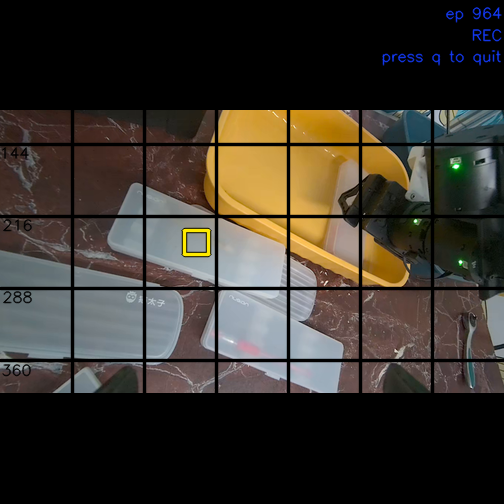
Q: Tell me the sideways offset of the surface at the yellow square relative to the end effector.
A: Close to 0.07 m to the left.
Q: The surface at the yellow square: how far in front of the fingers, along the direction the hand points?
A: About 0.18 m, forward only.
